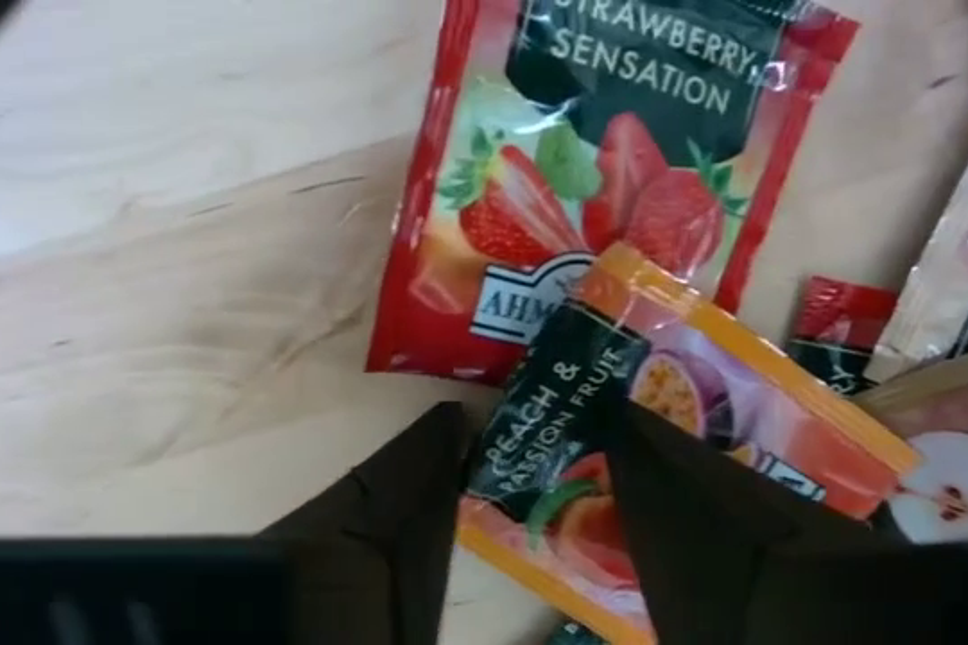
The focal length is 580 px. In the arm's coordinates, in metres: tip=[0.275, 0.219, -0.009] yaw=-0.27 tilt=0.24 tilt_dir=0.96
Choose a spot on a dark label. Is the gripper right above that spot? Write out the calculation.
Dark label: pixel (540, 439)
Spot straight below the gripper: (539, 429)
Gap right in the image ≈ -0.001 m
Gap up in the image ≈ 0.002 m
Image right, in the arm's axes = (cos(yaw), sin(yaw)) = (cos(-0.27), sin(-0.27)) = (0.964, -0.267)
Image up, in the arm's axes = (-sin(yaw), cos(yaw)) = (0.267, 0.964)
Move = gap right × image right + gap up × image up = -0.001 × (0.964, -0.267) + 0.002 × (0.267, 0.964) = (0.000, 0.002) m
New position = tip + move = (0.275, 0.219) + (0.000, 0.002) = (0.275, 0.221) m
Length of the move = √(0.000² + 0.002²) = 0.002 m
Lined up (within 0.02 m)? 0.002 < 0.02, so yes
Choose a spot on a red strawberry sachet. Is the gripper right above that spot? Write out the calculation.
Red strawberry sachet: pixel (606, 162)
Spot straight below the gripper: (539, 429)
Gap right in the image ≈ 0.009 m
Gap up in the image ≈ 0.048 m
Image right, in the arm's axes = (cos(yaw), sin(yaw)) = (cos(-0.27), sin(-0.27)) = (0.964, -0.267)
Image up, in the arm's axes = (-sin(yaw), cos(yaw)) = (0.267, 0.964)
Move = gap right × image right + gap up × image up = 0.009 × (0.964, -0.267) + 0.048 × (0.267, 0.964) = (0.021, 0.044) m
New position = tip + move = (0.275, 0.219) + (0.021, 0.044) = (0.296, 0.263) m
Length of the move = √(0.021² + 0.044²) = 0.049 m
Lined up (within 0.02 m)? 0.049 ≥ 0.02, so no
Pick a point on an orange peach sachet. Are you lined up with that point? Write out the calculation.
Orange peach sachet: pixel (662, 387)
Spot straight below the gripper: (539, 429)
Gap right in the image ≈ 0.019 m
Gap up in the image ≈ 0.011 m
Image right, in the arm's axes = (cos(yaw), sin(yaw)) = (cos(-0.27), sin(-0.27)) = (0.964, -0.267)
Image up, in the arm's axes = (-sin(yaw), cos(yaw)) = (0.267, 0.964)
Move = gap right × image right + gap up × image up = 0.019 × (0.964, -0.267) + 0.011 × (0.267, 0.964) = (0.021, 0.006) m
New position = tip + move = (0.275, 0.219) + (0.021, 0.006) = (0.296, 0.225) m
Length of the move = √(0.021² + 0.006²) = 0.022 m
Lined up (within 0.02 m)? 0.022 ≥ 0.02, so no
